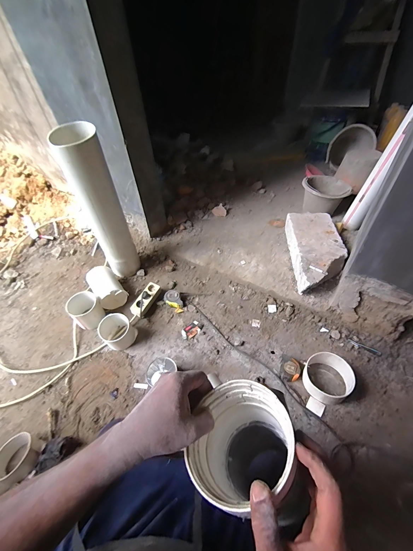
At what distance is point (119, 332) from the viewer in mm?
1025

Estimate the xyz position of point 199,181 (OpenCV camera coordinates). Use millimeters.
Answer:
(-45, -610, 1594)

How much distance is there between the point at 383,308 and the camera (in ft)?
2.788

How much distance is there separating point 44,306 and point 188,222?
0.829 metres

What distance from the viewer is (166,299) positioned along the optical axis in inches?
42.51

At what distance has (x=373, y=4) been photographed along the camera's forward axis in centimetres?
152.1

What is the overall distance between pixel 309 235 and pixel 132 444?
1.051 meters

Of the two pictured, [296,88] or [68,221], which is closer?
[68,221]

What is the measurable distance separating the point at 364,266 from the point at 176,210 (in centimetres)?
100.4

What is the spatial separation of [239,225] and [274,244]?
25.5 centimetres

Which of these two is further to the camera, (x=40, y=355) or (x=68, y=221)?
(x=68, y=221)

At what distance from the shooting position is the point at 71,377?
89.6 centimetres

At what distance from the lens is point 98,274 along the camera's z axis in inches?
45.02

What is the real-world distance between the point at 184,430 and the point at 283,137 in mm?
2464

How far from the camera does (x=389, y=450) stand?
69.0 cm

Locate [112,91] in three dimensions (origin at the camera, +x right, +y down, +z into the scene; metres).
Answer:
(-0.327, -0.642, 0.855)

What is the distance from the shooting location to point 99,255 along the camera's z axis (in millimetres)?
1329

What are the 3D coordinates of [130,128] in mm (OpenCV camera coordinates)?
(-306, -589, 982)

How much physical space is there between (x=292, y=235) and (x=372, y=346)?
1.790ft

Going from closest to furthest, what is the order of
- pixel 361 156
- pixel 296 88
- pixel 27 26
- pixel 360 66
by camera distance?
pixel 27 26 < pixel 361 156 < pixel 360 66 < pixel 296 88

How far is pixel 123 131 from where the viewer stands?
94.4 cm

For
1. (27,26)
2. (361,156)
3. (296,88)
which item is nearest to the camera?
(27,26)

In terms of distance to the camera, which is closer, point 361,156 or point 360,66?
point 361,156
